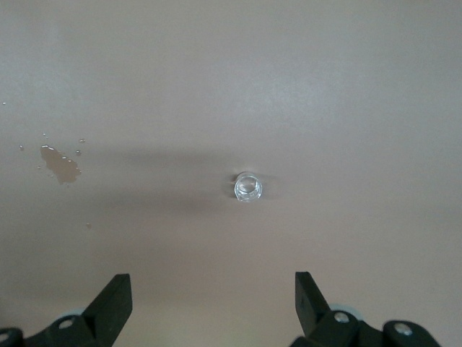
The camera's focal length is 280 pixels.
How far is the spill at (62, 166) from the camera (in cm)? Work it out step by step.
Physical size ≈ 8.9 cm
Edge pixels: (45, 145), (74, 181)
Size in the image = √((74 - 45)² + (181 - 145)²) = 46 px
Depth = focal length · physical size / size in the image = 280 · 8.9 / 46 = 54.2 cm
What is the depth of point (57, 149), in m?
0.56
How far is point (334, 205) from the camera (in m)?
0.58
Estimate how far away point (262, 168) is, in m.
0.57
